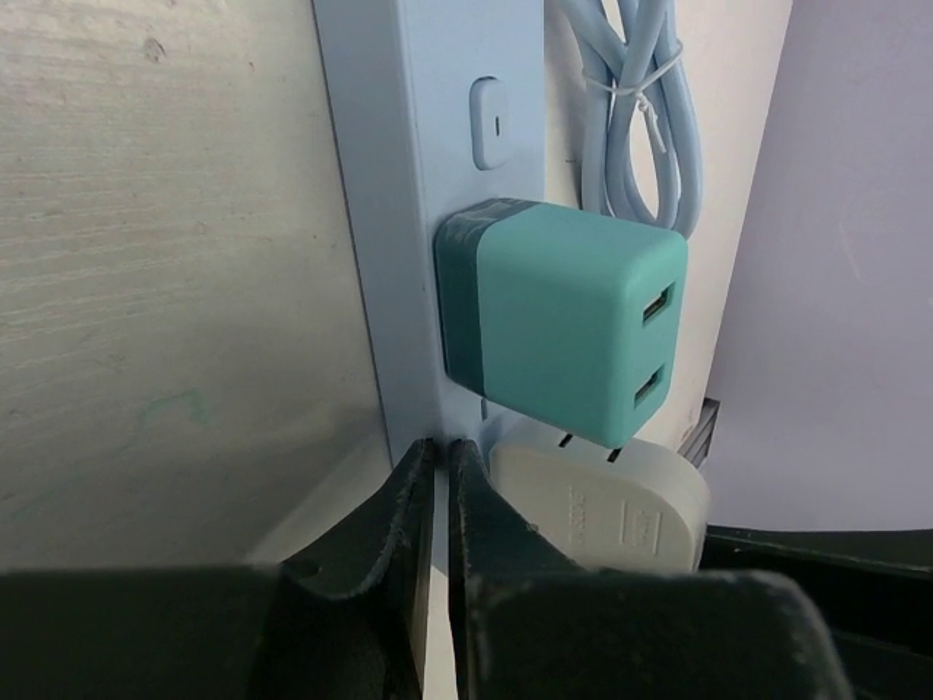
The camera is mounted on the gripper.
Input: If fog creeps into the image from the top edge, which of the teal USB charger or the plug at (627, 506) is swallowed first?
Output: the teal USB charger
Input: Which sideways error, left or right from the camera's view, does the gripper have when the plug is the reference?
Output: left
Input: If the image centre were the origin and the x-axis pointed left, would the plug's x value be negative or positive?
Output: negative
Input: If this photo were rotated 180 degrees, which would then sit nearer the top edge, the plug or the teal USB charger?
Output: the plug
